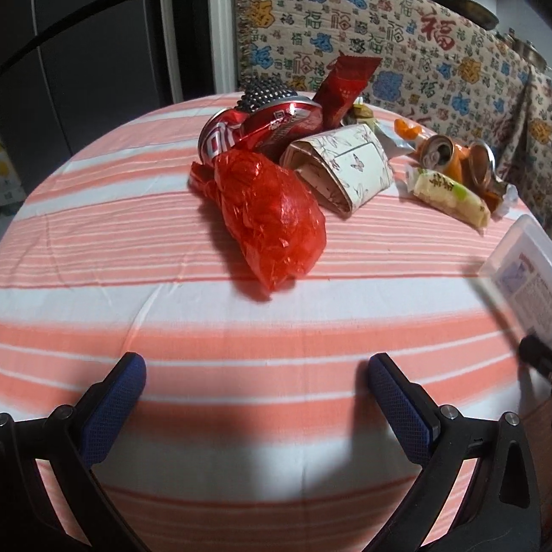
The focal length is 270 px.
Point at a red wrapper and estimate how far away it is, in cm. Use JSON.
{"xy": [348, 77], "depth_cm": 13.6}
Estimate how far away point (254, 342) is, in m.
0.13
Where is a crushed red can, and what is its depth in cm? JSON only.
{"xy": [266, 131], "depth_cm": 15.4}
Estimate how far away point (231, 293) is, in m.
0.14
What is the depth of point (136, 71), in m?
0.49
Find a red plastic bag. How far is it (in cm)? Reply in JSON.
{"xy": [273, 215], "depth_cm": 12.1}
